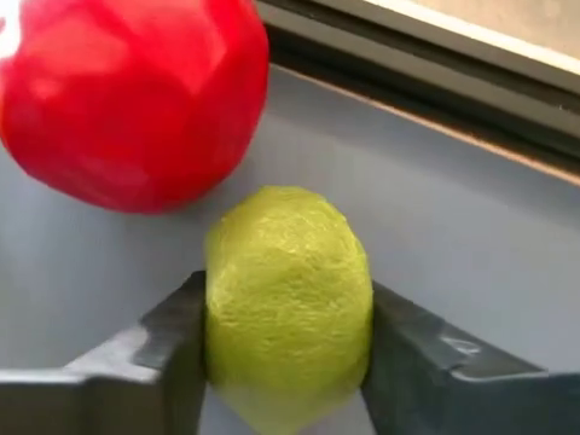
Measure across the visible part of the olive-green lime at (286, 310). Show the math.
Physical size ≈ 3.5 cm
Endpoints: (207, 310), (371, 310)
Size in pixels = 371 - 207 = 164 px
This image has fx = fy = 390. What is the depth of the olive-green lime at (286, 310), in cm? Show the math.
Distance = focal length * physical size / size in pixels = 390 * 3.5 / 164 = 8.3 cm
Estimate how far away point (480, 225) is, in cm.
13.4
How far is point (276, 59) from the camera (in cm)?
14.7
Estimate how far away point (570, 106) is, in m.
0.12
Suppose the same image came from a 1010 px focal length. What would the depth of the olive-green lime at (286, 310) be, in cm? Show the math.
Distance = focal length * physical size / size in pixels = 1010 * 3.5 / 164 = 21.6 cm
